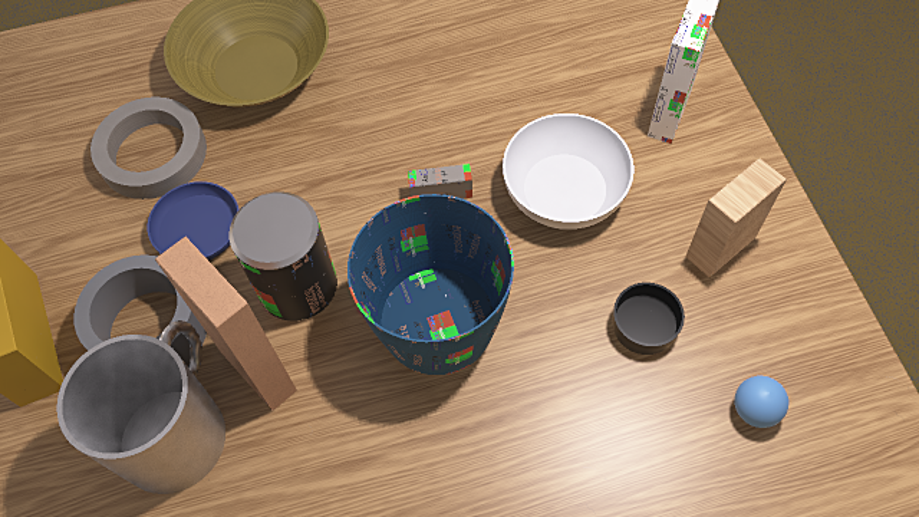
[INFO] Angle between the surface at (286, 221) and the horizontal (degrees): 0°
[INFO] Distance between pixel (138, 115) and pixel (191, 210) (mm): 125 millimeters
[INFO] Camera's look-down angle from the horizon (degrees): 62°
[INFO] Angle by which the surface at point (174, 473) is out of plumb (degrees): 1°
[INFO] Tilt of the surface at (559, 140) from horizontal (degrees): 54°
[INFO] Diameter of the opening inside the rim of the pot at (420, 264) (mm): 129 millimeters
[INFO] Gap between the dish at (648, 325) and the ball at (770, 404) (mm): 65 millimeters
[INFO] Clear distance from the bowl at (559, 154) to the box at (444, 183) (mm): 30 millimeters
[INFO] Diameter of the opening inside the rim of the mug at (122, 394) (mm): 89 millimeters
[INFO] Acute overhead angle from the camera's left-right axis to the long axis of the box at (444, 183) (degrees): 7°
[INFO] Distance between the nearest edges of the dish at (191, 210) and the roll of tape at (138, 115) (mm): 10 millimeters
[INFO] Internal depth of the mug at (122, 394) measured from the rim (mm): 113 millimeters
